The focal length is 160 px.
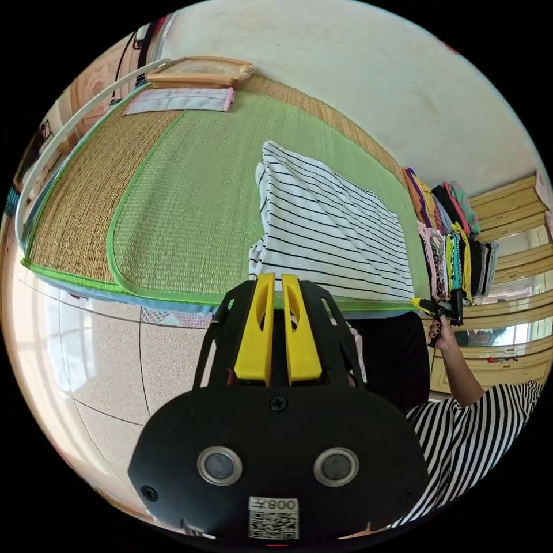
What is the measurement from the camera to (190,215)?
13.20 inches

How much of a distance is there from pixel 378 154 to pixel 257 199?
1.213 m

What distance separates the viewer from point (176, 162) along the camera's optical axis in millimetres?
325

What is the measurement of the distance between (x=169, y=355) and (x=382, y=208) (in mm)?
1560

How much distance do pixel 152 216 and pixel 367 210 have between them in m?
0.782

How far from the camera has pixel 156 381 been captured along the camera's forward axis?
807mm

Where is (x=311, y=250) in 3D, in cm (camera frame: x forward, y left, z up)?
(43.7, -9.2, 8.5)

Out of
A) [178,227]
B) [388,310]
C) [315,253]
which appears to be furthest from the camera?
[388,310]

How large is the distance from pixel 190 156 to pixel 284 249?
15.48 inches

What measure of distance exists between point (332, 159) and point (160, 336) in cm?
141.6

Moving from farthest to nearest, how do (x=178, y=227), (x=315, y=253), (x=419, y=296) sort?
(x=419, y=296)
(x=315, y=253)
(x=178, y=227)

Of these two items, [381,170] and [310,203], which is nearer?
[310,203]

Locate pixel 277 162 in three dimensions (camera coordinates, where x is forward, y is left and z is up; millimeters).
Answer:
(434, 2, 376)

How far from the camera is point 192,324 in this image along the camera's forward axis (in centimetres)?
97.6

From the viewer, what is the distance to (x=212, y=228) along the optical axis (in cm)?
35.3

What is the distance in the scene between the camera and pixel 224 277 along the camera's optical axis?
344 millimetres

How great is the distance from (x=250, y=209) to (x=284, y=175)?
0.163 metres

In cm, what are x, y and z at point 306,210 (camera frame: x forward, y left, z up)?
(44.1, -8.2, 20.4)

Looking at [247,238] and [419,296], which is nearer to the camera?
[247,238]

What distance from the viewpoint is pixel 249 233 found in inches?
15.25

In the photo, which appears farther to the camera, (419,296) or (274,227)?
(419,296)

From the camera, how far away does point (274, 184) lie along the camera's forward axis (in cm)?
41.9

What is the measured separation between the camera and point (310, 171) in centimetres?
49.7
